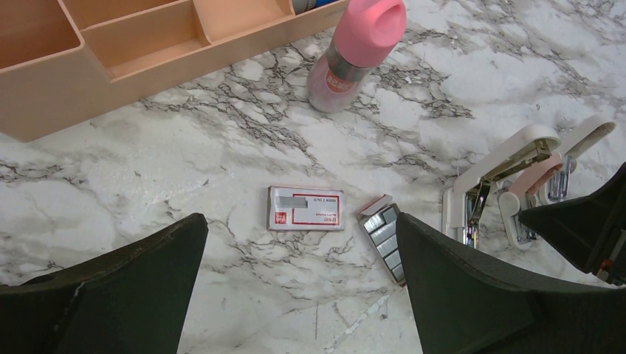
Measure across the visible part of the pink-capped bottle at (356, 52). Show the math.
True span: about 3.7 cm
Edges: (332, 39), (377, 64)
Apparent span = sqrt((377 - 332)^2 + (64 - 39)^2) = 51 px
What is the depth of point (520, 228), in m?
0.345
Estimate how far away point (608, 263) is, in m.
0.252
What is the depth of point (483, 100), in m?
0.379
